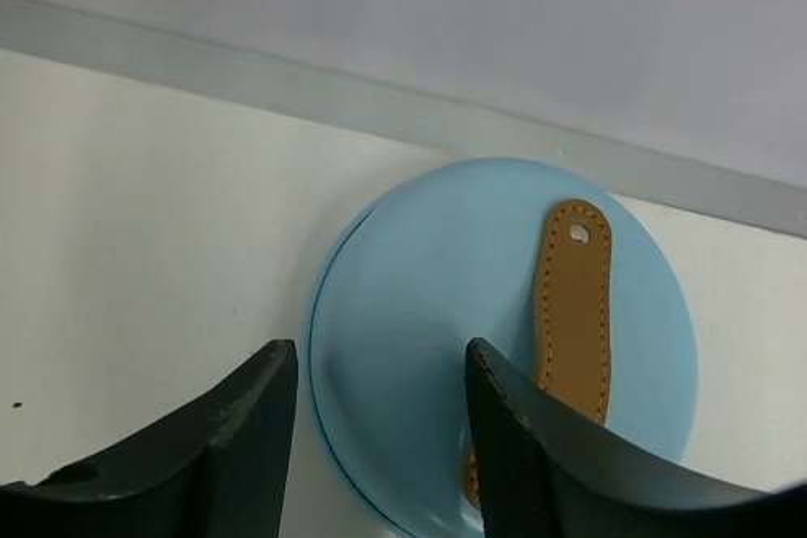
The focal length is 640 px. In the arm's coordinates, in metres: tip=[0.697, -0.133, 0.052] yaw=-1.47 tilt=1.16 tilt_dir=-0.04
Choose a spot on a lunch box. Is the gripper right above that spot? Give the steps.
Lunch box: at (421, 305)
Spot straight below the gripper: (366, 359)
Offset right in the image ≈ 0.013 m
Offset up in the image ≈ 0.014 m
Image right, in the arm's axes = (cos(yaw), sin(yaw)) = (cos(-1.47), sin(-1.47)) = (0.101, -0.995)
Image up, in the arm's axes = (-sin(yaw), cos(yaw)) = (0.995, 0.101)
Move = offset right * image right + offset up * image up = 0.013 * (0.101, -0.995) + 0.014 * (0.995, 0.101) = (0.015, -0.012) m
Goal = tip + move = (0.697, -0.133) + (0.015, -0.012) = (0.712, -0.145) m
Distance to move = sqrt(0.015^2 + (-0.012)^2) = 0.019 m
Lined up (within 0.02 m)? 0.019 < 0.02, so yes
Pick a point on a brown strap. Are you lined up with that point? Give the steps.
Brown strap: at (574, 308)
Spot straight below the gripper: (366, 359)
Offset right in the image ≈ 0.054 m
Offset up in the image ≈ 0.015 m
Image right, in the arm's axes = (cos(yaw), sin(yaw)) = (cos(-1.47), sin(-1.47)) = (0.101, -0.995)
Image up, in the arm's axes = (-sin(yaw), cos(yaw)) = (0.995, 0.101)
Move = offset right * image right + offset up * image up = 0.054 * (0.101, -0.995) + 0.015 * (0.995, 0.101) = (0.020, -0.052) m
Goal = tip + move = (0.697, -0.133) + (0.020, -0.052) = (0.717, -0.185) m
Distance to move = sqrt(0.020^2 + (-0.052)^2) = 0.056 m
Lined up (within 0.02 m)? 0.056 >= 0.02, so no
